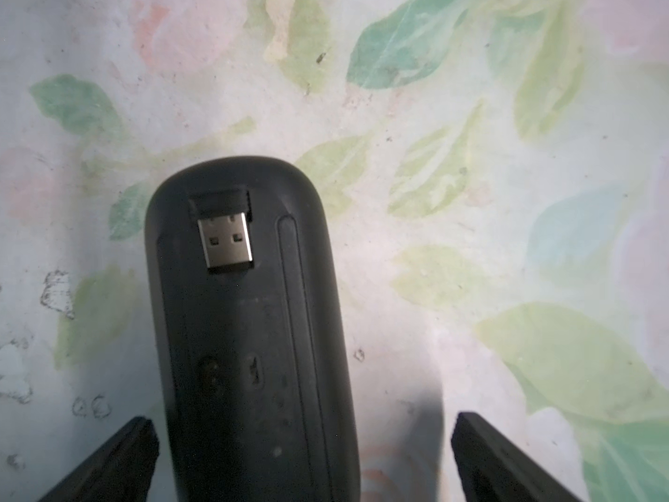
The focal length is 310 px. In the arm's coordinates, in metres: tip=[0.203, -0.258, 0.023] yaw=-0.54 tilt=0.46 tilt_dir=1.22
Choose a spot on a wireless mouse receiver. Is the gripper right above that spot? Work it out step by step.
Wireless mouse receiver: pixel (227, 241)
Where the gripper would land: (305, 418)
Gap right in the picture: about -0.020 m
Gap up in the picture: about 0.050 m
Picture right, in the arm's axes = (cos(yaw), sin(yaw)) = (cos(-0.54), sin(-0.54)) = (0.858, -0.514)
Picture up, in the arm's axes = (-sin(yaw), cos(yaw)) = (0.514, 0.858)
Move = gap right * picture right + gap up * picture up = -0.020 * (0.858, -0.514) + 0.050 * (0.514, 0.858) = (0.009, 0.053) m
New position = tip + move = (0.203, -0.258) + (0.009, 0.053) = (0.212, -0.205) m
Distance to move = sqrt(0.009^2 + 0.053^2) = 0.054 m
Lined up (within 0.02 m)? 0.054 >= 0.02, so no
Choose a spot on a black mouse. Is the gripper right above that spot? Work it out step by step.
Black mouse: pixel (255, 353)
Where the gripper would land: (305, 418)
Gap right in the picture: about -0.013 m
Gap up in the picture: about 0.023 m
Picture right, in the arm's axes = (cos(yaw), sin(yaw)) = (cos(-0.54), sin(-0.54)) = (0.858, -0.514)
Picture up, in the arm's axes = (-sin(yaw), cos(yaw)) = (0.514, 0.858)
Move = gap right * picture right + gap up * picture up = -0.013 * (0.858, -0.514) + 0.023 * (0.514, 0.858) = (0.001, 0.026) m
New position = tip + move = (0.203, -0.258) + (0.001, 0.026) = (0.204, -0.232) m
Distance to move = sqrt(0.001^2 + 0.026^2) = 0.026 m
Lined up (within 0.02 m)? 0.026 >= 0.02, so no
